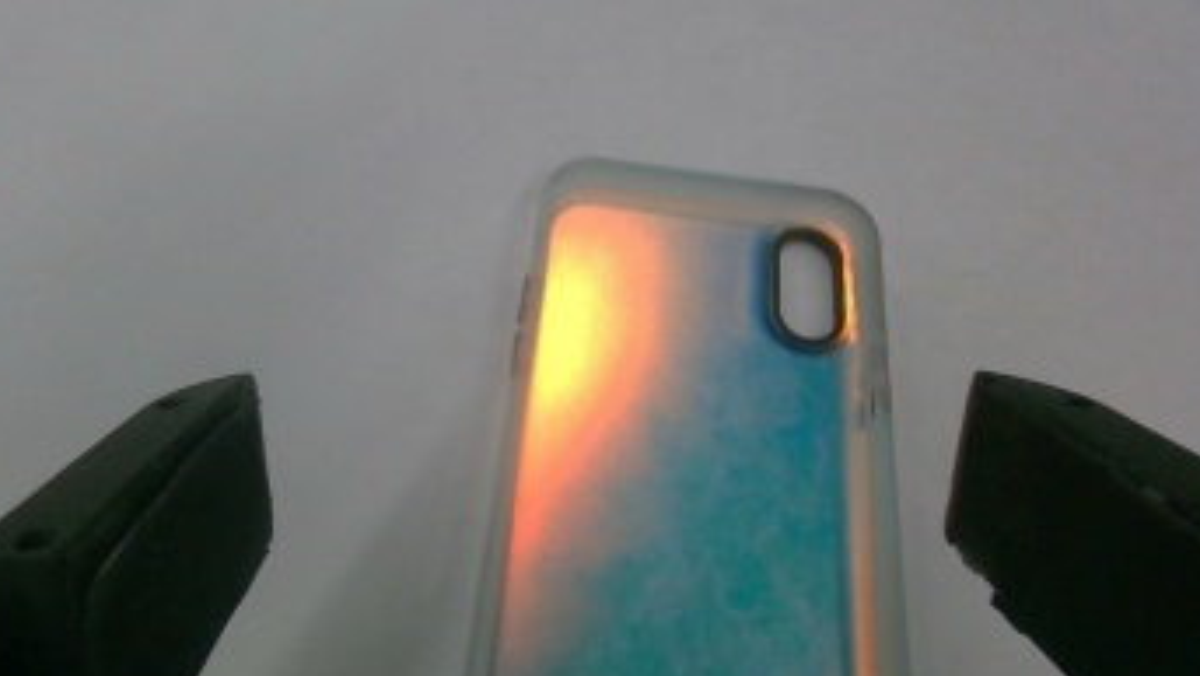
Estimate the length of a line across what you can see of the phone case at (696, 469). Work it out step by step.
Real size ≈ 7.8 cm
Edges: (505, 469), (890, 469)
Size in the image = 890 - 505 = 385 px
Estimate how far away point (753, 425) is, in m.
0.16
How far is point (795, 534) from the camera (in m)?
0.15
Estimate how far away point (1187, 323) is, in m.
0.17
